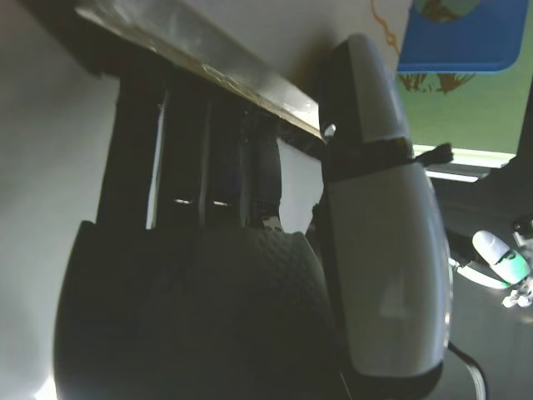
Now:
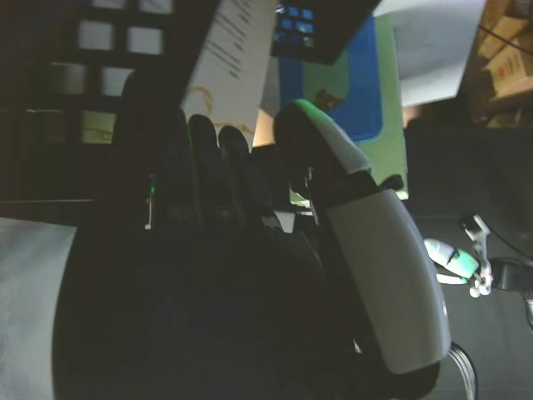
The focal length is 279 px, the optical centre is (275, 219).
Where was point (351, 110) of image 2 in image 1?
[480, 23]
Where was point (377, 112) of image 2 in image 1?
[516, 33]
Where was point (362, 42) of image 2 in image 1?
out of view
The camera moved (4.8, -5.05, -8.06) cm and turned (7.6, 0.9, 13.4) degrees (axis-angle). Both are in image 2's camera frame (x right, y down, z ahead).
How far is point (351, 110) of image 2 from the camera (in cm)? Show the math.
Match in image 1: (480, 23)
Lens distortion: too large to triangulate
Depth ≈ 36.8 cm
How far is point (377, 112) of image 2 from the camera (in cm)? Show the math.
Match in image 1: (516, 33)
Lens distortion: too large to triangulate
Depth ≈ 35.9 cm
